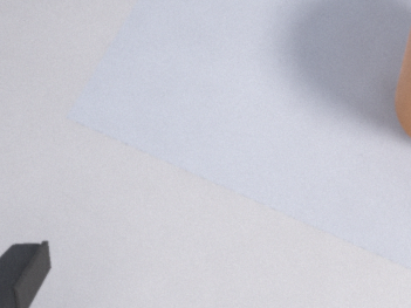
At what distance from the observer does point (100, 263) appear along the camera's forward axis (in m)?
0.330

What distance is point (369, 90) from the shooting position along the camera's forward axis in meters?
0.356

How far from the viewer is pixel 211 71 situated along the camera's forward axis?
0.365 m

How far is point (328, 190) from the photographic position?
337mm

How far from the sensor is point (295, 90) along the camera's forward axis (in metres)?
0.358

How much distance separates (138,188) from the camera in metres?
0.343

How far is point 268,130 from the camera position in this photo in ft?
1.150

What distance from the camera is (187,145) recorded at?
0.350 m

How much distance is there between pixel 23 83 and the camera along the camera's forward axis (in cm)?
36.8
